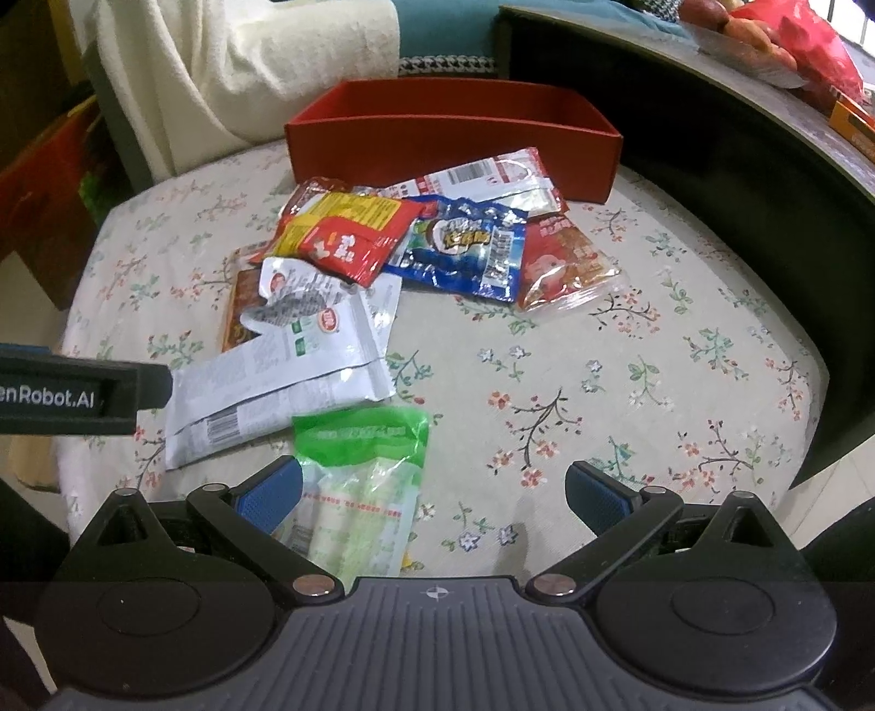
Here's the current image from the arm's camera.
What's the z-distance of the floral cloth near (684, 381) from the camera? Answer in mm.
Depth: 223 millimeters.

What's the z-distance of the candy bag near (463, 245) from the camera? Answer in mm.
Depth: 249 millimeters.

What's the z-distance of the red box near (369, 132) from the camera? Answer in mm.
Depth: 289 millimeters.

